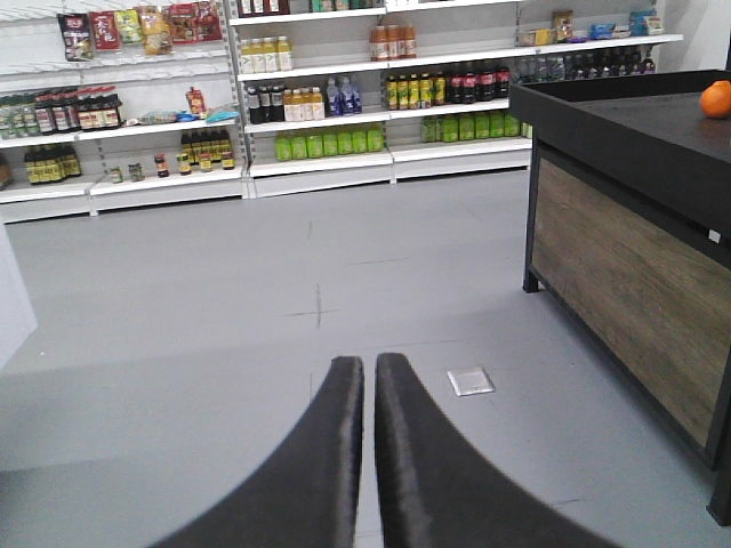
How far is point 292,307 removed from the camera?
221.0 cm

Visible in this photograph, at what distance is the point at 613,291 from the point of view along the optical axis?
1.515 m

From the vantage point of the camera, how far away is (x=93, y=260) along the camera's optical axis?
281.3 cm

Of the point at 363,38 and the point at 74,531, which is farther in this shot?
the point at 363,38

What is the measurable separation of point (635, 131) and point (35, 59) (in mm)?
3597

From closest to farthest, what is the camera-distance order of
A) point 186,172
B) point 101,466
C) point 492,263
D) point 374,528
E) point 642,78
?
1. point 374,528
2. point 101,466
3. point 642,78
4. point 492,263
5. point 186,172

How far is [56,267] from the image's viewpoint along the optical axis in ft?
9.098

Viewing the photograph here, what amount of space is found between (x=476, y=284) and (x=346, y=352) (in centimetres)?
66.3

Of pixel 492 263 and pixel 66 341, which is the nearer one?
pixel 66 341

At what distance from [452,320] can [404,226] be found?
38.55 inches

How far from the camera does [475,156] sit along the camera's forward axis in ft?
11.913

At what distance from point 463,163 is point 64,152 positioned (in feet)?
8.307

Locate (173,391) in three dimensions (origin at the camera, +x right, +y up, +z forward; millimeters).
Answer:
(-589, -418, 1762)

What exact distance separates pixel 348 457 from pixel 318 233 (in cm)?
286.2

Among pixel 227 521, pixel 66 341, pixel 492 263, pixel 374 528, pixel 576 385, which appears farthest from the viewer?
pixel 492 263

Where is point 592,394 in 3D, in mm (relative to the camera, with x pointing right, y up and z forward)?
(635, -385, 1584)

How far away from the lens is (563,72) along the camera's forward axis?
359.9cm

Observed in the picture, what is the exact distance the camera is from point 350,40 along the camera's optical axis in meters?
3.659

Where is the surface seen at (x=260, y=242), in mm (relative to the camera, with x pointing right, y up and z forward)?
(-521, 70, 2870)

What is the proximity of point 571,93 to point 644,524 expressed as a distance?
134.0 cm

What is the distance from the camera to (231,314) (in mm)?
2196

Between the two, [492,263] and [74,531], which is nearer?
[74,531]

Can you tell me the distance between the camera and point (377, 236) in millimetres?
2833
